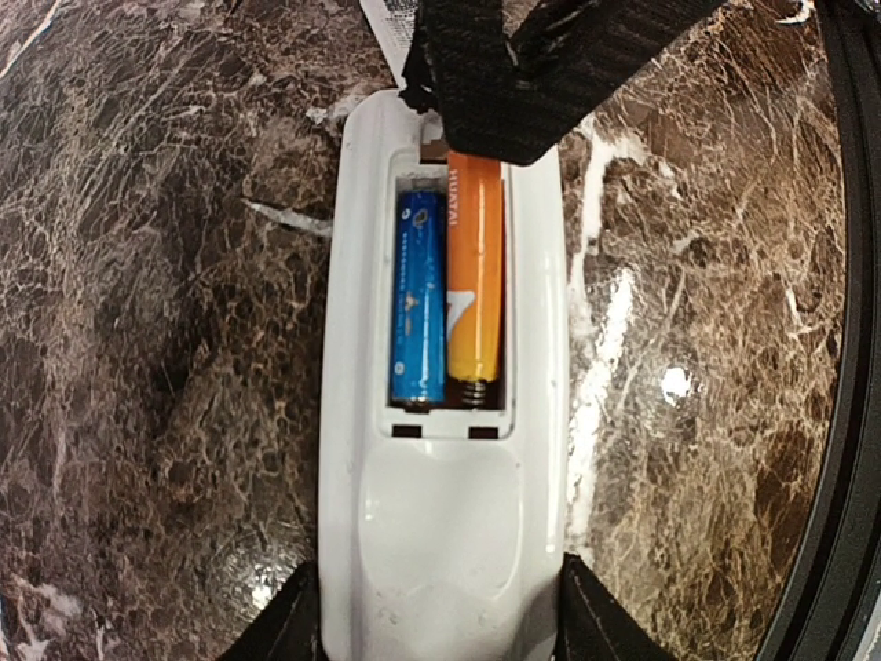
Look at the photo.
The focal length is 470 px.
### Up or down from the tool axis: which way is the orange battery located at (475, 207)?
up

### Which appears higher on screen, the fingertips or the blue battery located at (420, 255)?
the blue battery located at (420, 255)

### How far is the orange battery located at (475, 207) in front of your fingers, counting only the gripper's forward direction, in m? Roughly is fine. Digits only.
0.02

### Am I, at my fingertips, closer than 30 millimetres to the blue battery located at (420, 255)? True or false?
false

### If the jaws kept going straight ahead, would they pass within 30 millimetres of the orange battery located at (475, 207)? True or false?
false

